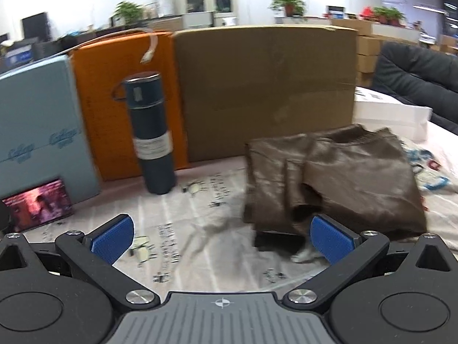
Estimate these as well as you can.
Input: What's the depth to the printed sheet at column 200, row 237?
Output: 38.4 centimetres from the camera.
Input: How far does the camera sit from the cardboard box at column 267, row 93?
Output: It's about 57.2 centimetres away.
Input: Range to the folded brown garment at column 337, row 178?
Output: It's roughly 33.3 centimetres from the lens.
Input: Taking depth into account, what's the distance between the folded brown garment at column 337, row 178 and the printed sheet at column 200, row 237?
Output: Roughly 20.6 centimetres.
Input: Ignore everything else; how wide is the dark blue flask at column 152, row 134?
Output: Probably around 6.5 centimetres.
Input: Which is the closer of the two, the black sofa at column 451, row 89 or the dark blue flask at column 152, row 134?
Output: That's the dark blue flask.
